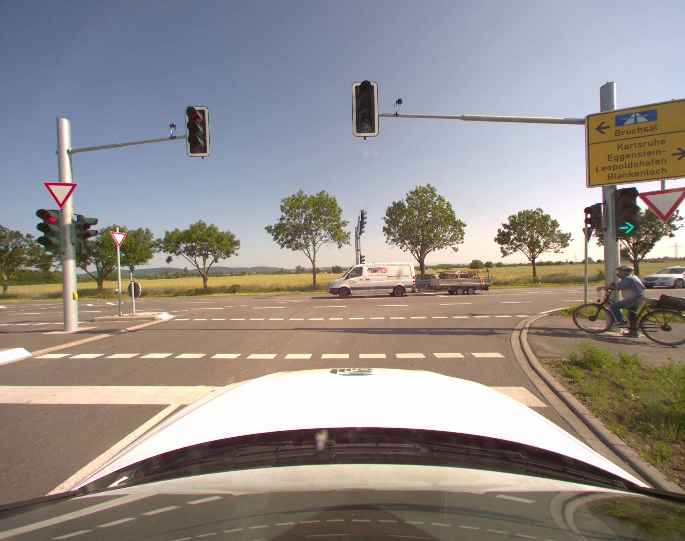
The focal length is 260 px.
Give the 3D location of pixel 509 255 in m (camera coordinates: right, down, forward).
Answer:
(22.39, -2.03, 34.14)

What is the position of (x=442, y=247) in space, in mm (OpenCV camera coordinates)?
(14340, -3268, 36546)

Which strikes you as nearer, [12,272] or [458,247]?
[458,247]

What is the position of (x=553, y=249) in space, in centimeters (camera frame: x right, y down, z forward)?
(2551, -256, 3072)

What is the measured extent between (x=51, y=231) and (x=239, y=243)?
29624 mm

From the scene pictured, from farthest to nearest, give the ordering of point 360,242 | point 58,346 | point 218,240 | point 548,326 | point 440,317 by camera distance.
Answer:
1. point 218,240
2. point 360,242
3. point 440,317
4. point 548,326
5. point 58,346

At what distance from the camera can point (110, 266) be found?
3305 centimetres

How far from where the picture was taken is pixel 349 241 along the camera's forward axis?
1365 inches

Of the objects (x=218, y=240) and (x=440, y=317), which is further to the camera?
(x=218, y=240)

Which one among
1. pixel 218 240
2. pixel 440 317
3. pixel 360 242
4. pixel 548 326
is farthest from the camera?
pixel 218 240

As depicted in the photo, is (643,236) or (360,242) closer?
(360,242)

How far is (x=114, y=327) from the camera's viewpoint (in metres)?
8.05

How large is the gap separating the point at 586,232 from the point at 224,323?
1230 centimetres

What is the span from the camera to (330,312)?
404 inches

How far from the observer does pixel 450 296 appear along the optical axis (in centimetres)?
1598

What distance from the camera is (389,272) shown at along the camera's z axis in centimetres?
1730

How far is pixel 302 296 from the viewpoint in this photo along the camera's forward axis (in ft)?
67.7

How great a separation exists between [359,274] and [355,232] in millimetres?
8012

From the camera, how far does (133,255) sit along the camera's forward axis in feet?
110

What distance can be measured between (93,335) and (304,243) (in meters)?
29.9

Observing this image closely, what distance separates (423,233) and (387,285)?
53.4ft

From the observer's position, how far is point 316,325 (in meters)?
7.73

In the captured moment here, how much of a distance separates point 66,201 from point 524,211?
1586 inches
